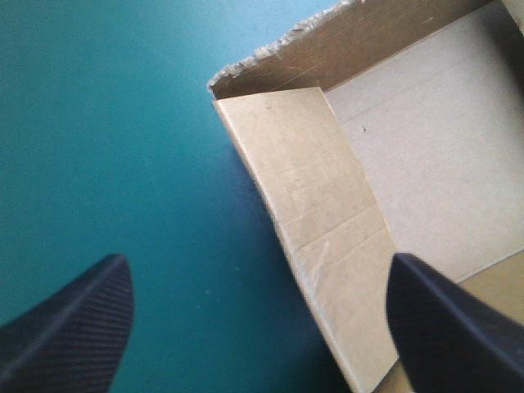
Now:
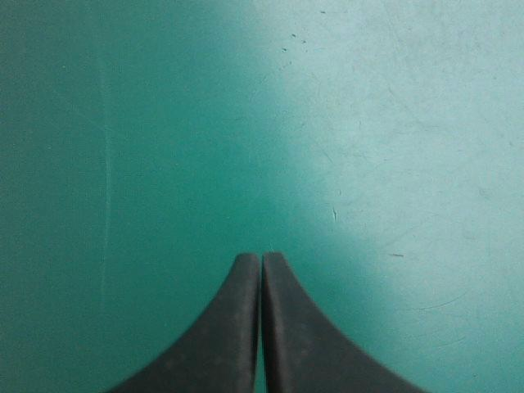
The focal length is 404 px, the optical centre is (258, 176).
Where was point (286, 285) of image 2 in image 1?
on the gripper
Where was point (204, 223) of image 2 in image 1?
out of view
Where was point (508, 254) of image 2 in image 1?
out of view
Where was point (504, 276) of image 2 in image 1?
out of view
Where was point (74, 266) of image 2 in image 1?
out of view
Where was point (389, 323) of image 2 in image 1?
out of view
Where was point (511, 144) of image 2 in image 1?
out of view
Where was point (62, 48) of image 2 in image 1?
out of view
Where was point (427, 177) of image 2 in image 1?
out of view
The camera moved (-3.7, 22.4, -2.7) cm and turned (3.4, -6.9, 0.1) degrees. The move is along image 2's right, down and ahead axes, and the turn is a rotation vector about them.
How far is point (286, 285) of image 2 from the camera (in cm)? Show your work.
In image 1: it moves with the camera, so can't triangulate
Depth by eye: about 9.6 cm
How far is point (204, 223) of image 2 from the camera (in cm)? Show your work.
In image 1: out of view, so can't triangulate
Depth by eye: about 32.4 cm
